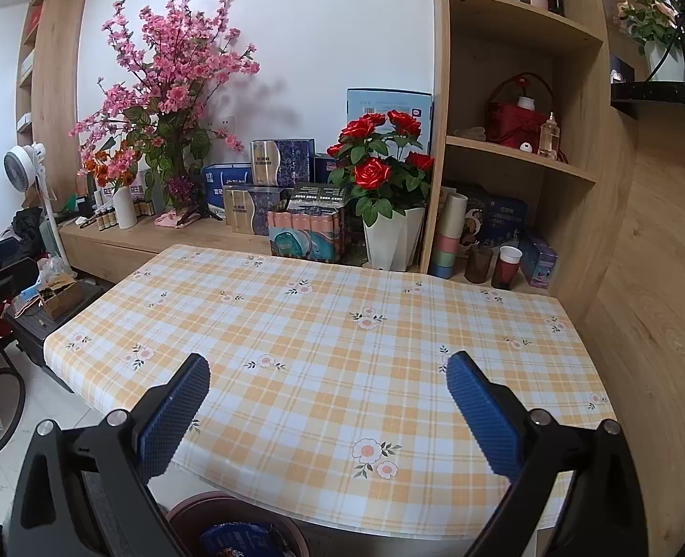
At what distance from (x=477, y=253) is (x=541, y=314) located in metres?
0.244

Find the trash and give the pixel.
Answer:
(242,549)

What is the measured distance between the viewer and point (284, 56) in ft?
2.781

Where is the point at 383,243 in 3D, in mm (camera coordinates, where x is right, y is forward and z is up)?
(105, 751, 88)

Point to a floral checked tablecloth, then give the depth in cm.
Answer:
(328, 350), 50.6 cm

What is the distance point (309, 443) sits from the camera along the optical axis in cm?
34.8

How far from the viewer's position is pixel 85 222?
3.802 ft

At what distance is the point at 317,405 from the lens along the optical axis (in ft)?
1.329

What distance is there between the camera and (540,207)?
0.829m

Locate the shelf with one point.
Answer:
(520, 18)

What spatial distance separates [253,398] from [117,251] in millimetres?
1063

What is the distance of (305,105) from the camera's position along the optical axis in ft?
3.064

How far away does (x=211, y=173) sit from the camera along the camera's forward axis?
1.052 m

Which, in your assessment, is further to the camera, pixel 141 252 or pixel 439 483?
pixel 141 252

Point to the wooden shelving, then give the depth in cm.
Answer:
(520, 157), 52.9 cm

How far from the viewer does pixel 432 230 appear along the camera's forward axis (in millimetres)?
674

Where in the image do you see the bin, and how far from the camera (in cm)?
[189, 509], 34.1 cm

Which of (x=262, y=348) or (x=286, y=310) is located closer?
(x=262, y=348)

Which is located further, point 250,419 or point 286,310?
point 286,310

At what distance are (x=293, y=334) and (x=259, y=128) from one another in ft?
2.844

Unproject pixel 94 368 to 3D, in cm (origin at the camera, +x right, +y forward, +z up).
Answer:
(-46.3, 39.1, -17.4)

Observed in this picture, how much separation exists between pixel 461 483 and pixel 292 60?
123.8 centimetres
